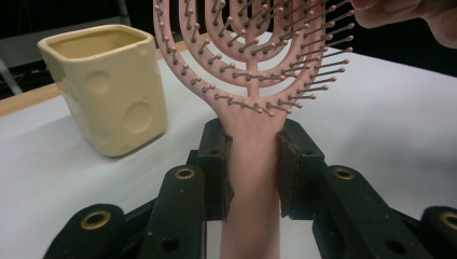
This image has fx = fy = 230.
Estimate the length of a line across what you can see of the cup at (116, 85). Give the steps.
Real size ≈ 12.9 cm
Endpoints: (88, 28), (145, 142)
Apparent size = √((145 - 88)² + (142 - 28)²) = 127 px
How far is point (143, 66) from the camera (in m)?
0.213
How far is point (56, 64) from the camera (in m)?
0.189
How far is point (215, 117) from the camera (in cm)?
30.8
